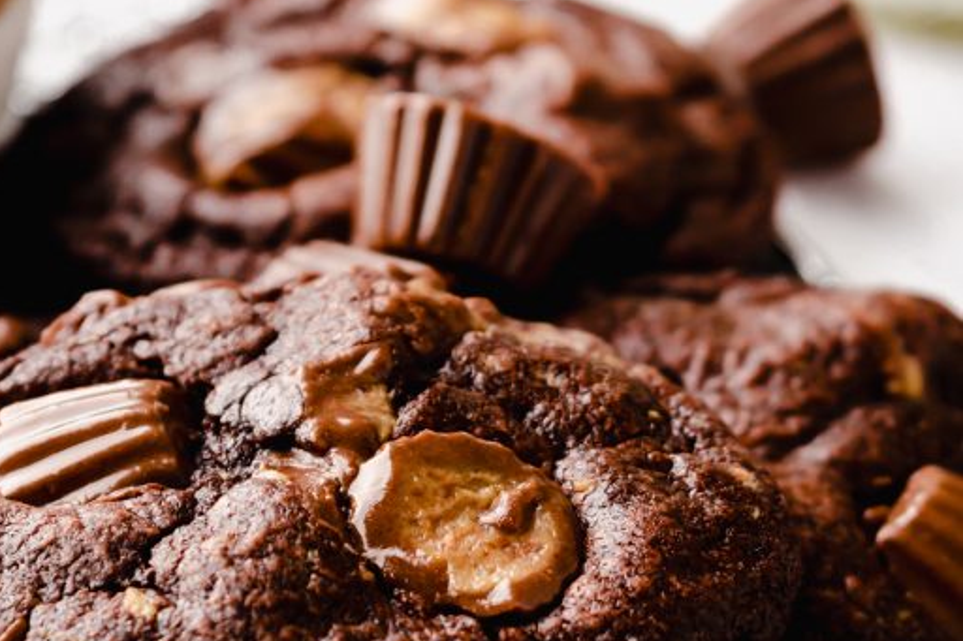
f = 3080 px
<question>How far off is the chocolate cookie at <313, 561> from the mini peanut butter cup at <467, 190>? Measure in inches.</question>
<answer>2.5 in.</answer>
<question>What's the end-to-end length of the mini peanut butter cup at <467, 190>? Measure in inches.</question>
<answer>1.0 in.</answer>
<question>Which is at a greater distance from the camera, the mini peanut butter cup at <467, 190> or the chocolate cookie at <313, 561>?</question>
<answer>The mini peanut butter cup.</answer>
